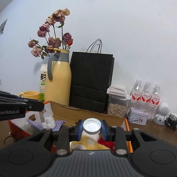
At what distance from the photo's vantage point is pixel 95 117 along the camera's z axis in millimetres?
376

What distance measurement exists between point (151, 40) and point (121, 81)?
353 millimetres

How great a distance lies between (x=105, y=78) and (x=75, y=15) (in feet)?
1.93

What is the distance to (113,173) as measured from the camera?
0.115 ft

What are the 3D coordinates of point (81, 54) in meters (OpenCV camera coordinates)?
(-0.041, -0.198, 0.570)

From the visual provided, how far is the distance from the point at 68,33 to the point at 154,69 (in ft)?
1.81

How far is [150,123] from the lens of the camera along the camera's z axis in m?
0.47

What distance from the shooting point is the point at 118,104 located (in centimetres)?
49.9

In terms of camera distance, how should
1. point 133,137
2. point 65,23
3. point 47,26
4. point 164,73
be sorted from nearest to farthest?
1. point 133,137
2. point 47,26
3. point 164,73
4. point 65,23

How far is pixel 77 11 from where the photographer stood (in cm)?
64.5

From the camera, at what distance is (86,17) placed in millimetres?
629

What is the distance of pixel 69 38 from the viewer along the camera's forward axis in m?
0.50

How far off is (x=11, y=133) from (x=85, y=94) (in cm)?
42.9

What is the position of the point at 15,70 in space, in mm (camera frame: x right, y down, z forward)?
(-873, -237, 967)

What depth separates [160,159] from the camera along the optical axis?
3.6cm

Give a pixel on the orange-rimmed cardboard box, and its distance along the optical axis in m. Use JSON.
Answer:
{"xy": [127, 124], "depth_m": 0.293}

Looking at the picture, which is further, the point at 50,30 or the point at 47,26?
the point at 50,30

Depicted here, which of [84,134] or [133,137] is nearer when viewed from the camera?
[133,137]
